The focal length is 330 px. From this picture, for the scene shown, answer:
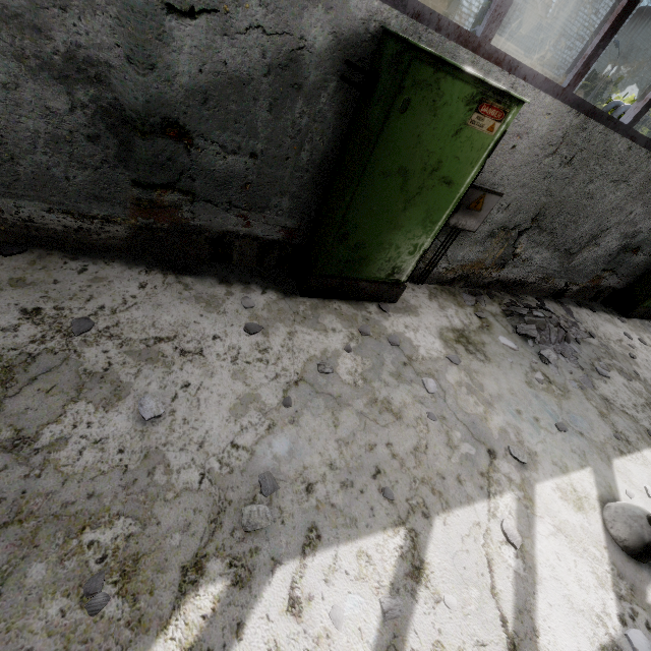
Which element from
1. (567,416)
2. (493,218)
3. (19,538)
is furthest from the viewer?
(493,218)

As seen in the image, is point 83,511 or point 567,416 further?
point 567,416

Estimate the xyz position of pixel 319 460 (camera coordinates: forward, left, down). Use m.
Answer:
(2.61, 0.04, 1.08)

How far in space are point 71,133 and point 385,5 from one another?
8.54 ft

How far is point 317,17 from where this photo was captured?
242cm

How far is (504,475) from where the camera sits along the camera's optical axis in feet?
10.3

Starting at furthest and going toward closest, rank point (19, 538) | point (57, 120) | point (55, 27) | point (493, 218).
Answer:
point (493, 218)
point (57, 120)
point (55, 27)
point (19, 538)

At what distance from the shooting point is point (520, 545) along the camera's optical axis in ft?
8.90

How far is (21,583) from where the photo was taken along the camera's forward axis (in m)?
1.64

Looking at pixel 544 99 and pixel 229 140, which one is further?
pixel 544 99

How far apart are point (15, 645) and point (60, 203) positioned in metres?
3.03

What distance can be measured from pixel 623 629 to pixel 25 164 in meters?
5.96

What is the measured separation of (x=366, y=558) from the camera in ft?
7.38

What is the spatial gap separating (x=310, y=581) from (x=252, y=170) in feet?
10.9

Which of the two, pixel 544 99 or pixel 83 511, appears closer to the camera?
pixel 83 511

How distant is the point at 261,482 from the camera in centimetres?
232

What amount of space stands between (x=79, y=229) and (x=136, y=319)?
109cm

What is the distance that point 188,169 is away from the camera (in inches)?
116

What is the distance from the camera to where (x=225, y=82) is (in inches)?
101

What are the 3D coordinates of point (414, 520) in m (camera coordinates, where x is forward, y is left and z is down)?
(2.55, -0.70, 1.52)

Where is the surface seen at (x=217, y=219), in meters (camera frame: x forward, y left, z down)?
(3.39, 1.13, -1.11)

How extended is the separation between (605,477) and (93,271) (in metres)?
5.79

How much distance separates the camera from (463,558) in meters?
2.48
